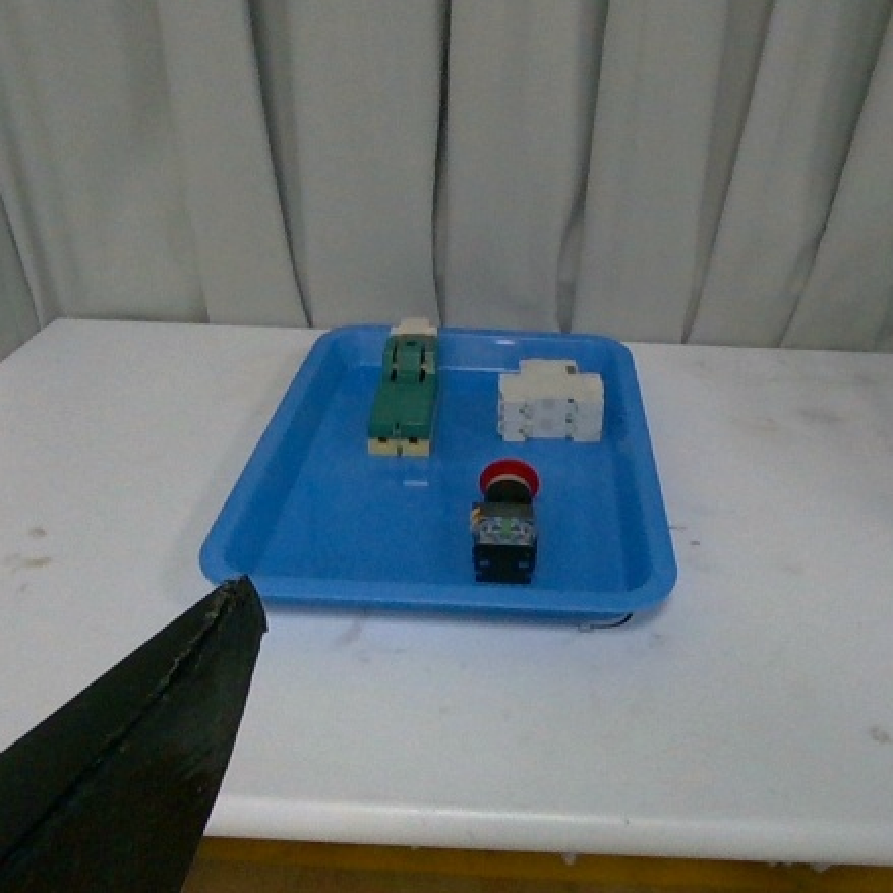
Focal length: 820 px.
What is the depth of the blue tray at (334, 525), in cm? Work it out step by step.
Physical span ≈ 26.3 cm
Edge pixels: (248, 460), (658, 482)
Span in pixels = √((658 - 248)² + (482 - 460)²) = 411 px
Distance = focal length · physical span / span in pixels = 820 · 26.3 / 411 = 52.5 cm
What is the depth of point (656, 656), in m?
0.434
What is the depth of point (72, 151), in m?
0.655
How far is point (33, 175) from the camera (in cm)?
66.8
